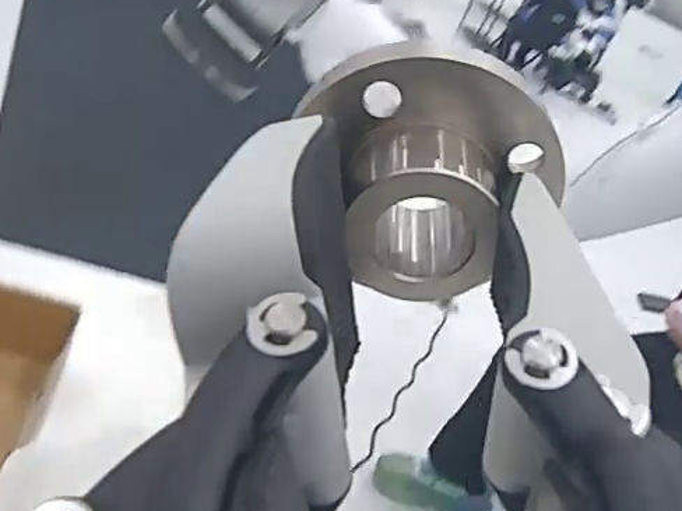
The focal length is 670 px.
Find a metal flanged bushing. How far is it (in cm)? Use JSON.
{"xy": [432, 129], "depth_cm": 12.8}
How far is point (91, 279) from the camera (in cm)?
69.3
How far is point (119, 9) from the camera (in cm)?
114.4
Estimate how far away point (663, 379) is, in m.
1.301
